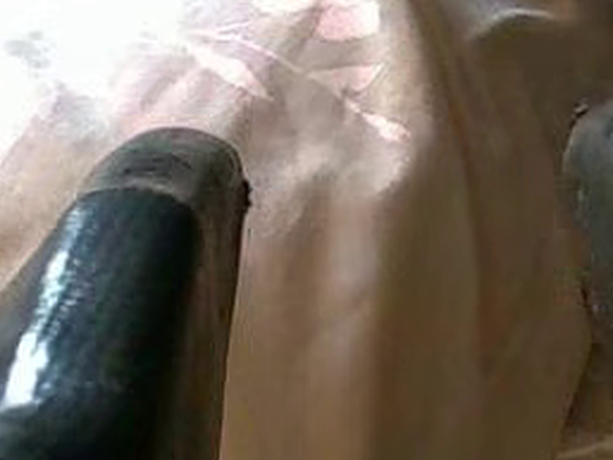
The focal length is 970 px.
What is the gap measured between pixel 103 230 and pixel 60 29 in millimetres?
222

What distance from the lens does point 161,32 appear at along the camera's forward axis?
0.265 meters

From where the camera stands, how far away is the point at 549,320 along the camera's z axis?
0.256m

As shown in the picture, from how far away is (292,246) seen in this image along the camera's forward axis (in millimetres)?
215

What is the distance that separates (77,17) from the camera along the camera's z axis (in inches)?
11.06

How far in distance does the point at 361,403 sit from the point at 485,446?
4.9 centimetres

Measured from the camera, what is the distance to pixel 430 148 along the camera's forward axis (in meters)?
0.224

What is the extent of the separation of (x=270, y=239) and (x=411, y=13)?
7.3 cm

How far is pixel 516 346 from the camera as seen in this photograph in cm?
24.6

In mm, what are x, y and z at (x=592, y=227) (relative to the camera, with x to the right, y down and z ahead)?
(28, 0, 90)

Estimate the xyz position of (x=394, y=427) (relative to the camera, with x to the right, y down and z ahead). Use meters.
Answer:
(0.020, 0.045, 0.214)

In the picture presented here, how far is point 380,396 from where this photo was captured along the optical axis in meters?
0.208

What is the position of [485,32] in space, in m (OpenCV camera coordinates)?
(0.048, -0.053, 0.251)

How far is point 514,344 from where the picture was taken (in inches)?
9.64

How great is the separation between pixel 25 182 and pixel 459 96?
10.9cm

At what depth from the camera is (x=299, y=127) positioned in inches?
9.11
